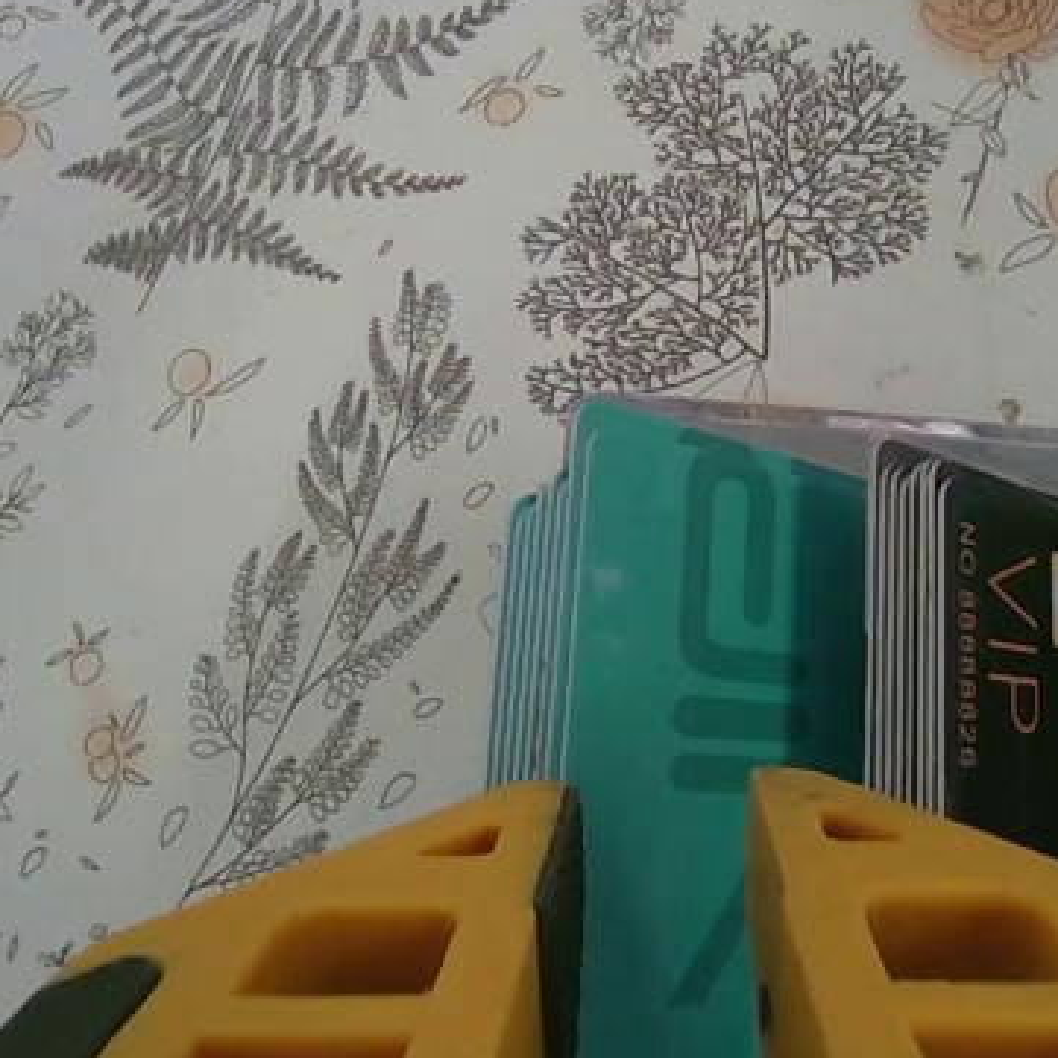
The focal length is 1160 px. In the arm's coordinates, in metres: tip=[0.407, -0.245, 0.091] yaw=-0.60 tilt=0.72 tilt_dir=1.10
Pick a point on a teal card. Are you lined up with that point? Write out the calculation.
Teal card: at (681, 672)
Going straight down, the gripper lands at: (688, 814)
Gap right in the picture ≈ 0.000 m
Gap up in the picture ≈ 0.014 m
Picture right, in the arm's axes = (cos(yaw), sin(yaw)) = (cos(-0.60), sin(-0.60)) = (0.825, -0.565)
Picture up, in the arm's axes = (-sin(yaw), cos(yaw)) = (0.565, 0.825)
Move = gap right × picture right + gap up × picture up = 0.000 × (0.825, -0.565) + 0.014 × (0.565, 0.825) = (0.008, 0.012) m
Goal = tip + move = (0.407, -0.245) + (0.008, 0.012) = (0.415, -0.233) m
Length of the move = √(0.008² + 0.012²) = 0.014 m
Lined up (within 0.02 m)? 0.014 < 0.02, so yes
